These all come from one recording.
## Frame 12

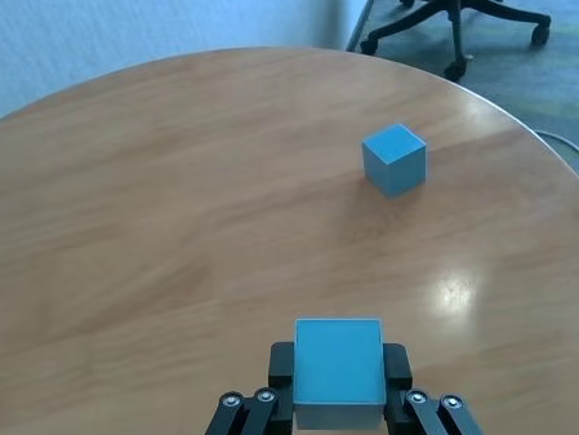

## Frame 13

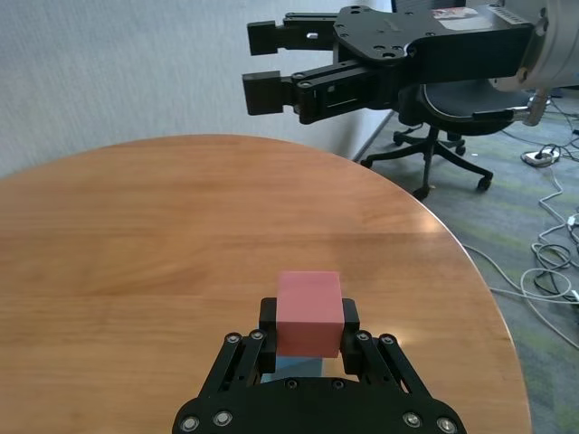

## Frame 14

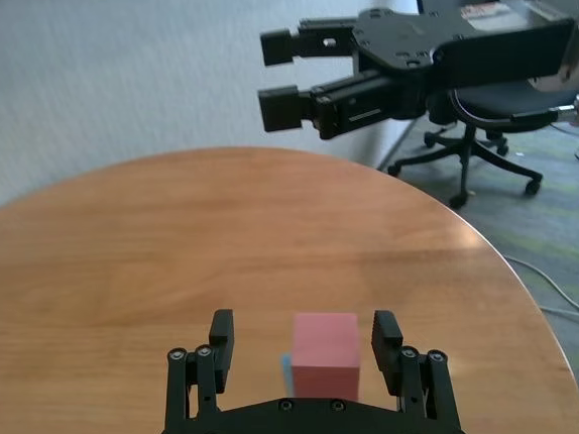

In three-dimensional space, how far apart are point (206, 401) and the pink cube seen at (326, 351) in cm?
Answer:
6.6
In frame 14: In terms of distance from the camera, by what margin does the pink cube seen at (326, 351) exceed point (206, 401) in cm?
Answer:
5.2
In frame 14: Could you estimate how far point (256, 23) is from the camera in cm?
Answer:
83.1
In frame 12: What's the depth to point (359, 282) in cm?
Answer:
29.1
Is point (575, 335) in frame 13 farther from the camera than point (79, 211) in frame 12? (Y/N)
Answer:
Y
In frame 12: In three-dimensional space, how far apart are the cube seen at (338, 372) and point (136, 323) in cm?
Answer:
17.7
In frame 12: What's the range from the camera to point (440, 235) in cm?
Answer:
30.2
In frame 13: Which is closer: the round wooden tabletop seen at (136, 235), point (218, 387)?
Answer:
point (218, 387)
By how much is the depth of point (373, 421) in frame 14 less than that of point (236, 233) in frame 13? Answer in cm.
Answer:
25.3
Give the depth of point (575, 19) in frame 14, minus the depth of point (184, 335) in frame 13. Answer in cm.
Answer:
-8.2
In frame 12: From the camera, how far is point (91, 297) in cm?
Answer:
32.3
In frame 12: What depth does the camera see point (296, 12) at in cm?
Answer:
137.1
